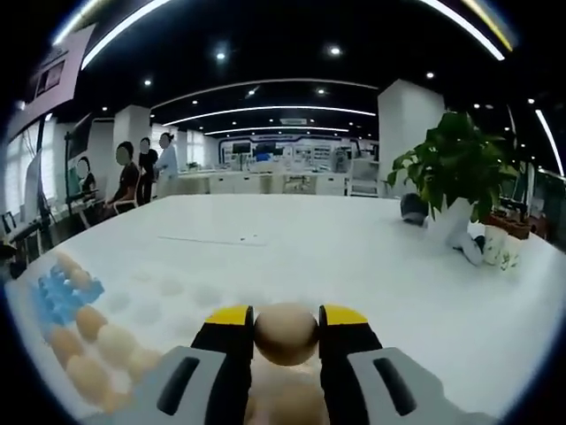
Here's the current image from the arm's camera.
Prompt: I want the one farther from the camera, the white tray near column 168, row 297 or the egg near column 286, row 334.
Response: the white tray

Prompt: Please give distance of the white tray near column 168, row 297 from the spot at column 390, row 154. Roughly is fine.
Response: about 12 ft

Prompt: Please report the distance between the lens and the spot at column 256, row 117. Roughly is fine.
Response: about 17 ft

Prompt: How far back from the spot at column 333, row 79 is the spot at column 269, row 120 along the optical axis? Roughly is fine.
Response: about 7 ft

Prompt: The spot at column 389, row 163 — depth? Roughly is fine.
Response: about 10 ft

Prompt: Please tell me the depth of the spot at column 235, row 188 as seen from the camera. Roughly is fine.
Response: about 9 ft

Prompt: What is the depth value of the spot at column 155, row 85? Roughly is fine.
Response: about 8 ft

